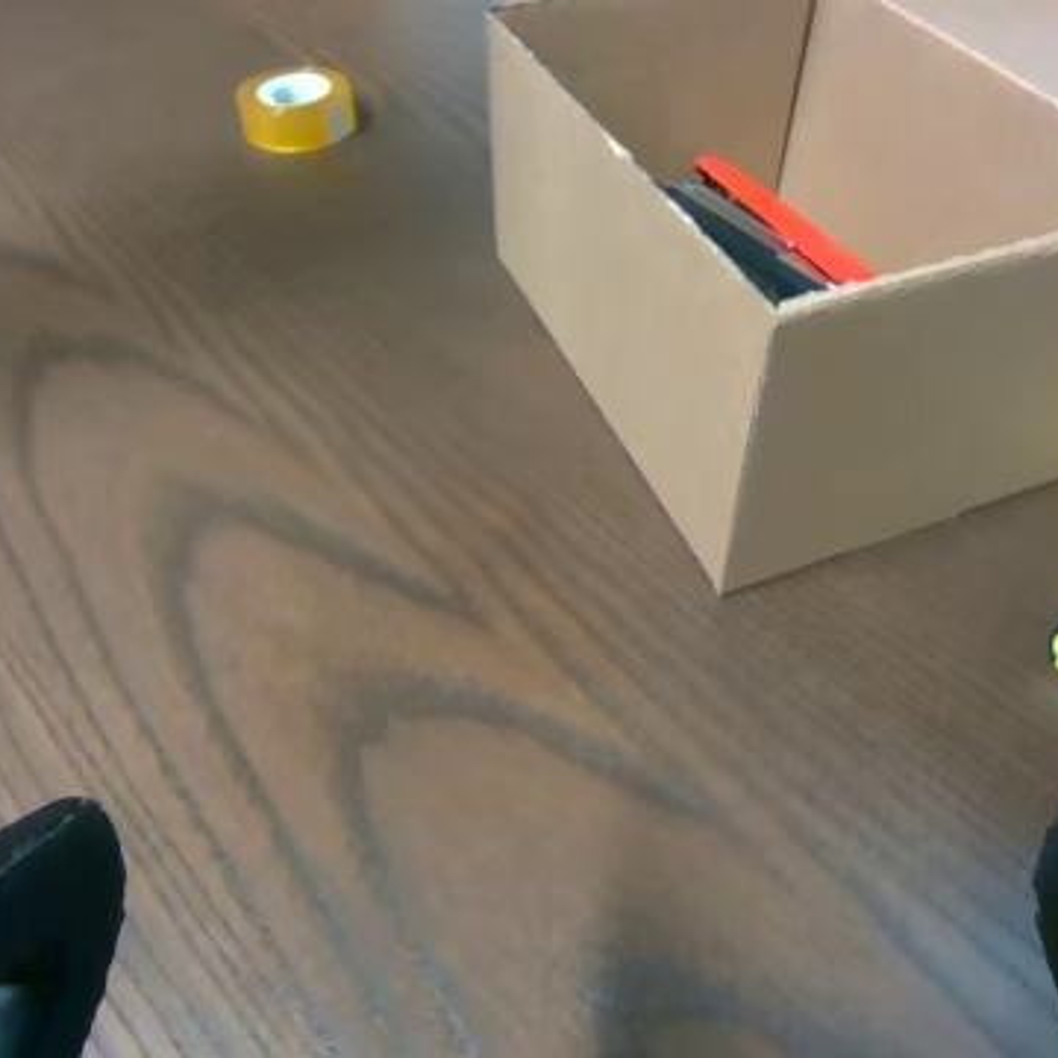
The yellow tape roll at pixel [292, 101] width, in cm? My estimate is 5.5 cm.
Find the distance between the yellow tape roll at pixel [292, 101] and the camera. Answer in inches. Around 17.7 in.
